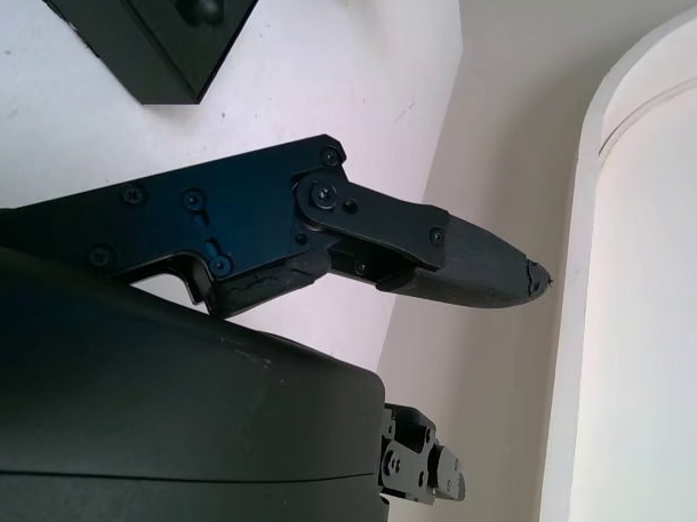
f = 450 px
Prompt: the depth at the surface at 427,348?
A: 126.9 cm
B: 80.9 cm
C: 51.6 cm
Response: B

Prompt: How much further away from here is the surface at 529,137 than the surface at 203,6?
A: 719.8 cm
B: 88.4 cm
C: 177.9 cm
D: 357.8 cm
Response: B

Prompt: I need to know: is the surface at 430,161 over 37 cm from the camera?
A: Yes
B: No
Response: A

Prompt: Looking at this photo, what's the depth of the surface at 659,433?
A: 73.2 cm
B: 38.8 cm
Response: A

